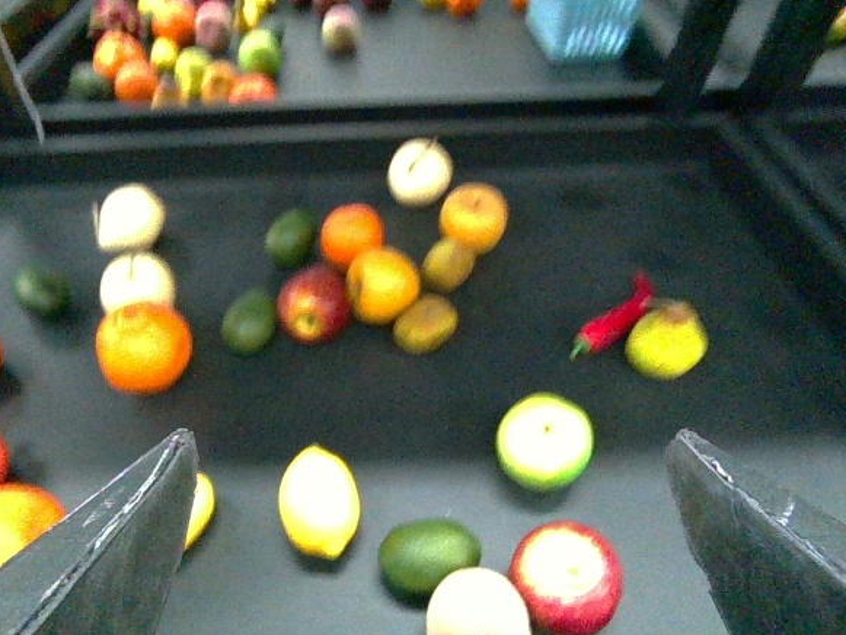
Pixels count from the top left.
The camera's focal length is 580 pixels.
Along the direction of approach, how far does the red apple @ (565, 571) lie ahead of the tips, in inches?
8.0 in in the pointing direction.
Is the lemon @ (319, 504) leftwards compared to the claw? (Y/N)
Y
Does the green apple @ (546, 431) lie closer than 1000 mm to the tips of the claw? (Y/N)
Y
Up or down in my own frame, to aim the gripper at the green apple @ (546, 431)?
You'd move down.
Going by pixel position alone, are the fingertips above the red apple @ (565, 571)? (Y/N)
Y.
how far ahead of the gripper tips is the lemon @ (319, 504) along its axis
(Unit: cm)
26.7 cm or so.
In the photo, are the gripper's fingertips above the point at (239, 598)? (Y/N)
Y.
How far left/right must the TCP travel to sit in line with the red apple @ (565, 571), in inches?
5.1 in right, approximately.
